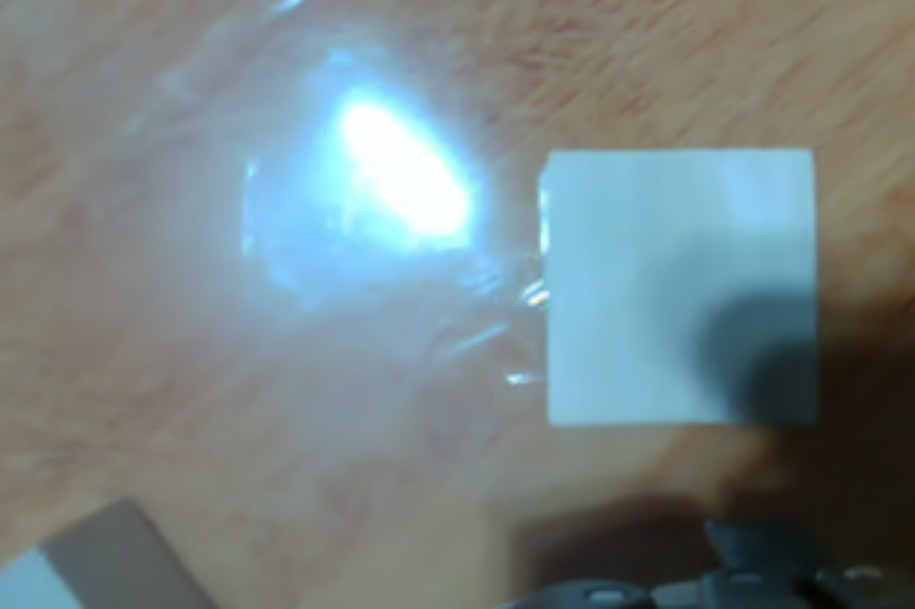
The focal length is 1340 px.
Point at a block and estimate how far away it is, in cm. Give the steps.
Location: (675, 224)
Opposite edges: (678, 152), (678, 420)
Span in the image = 420 - 152 = 268 px
Physical span ≈ 4.8 cm
Distance = focal length × physical span / span in the image = 1340 × 4.8 / 268 = 24.0 cm
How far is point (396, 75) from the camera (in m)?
0.29
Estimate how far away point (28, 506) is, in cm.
29.1
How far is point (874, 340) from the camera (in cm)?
29.1
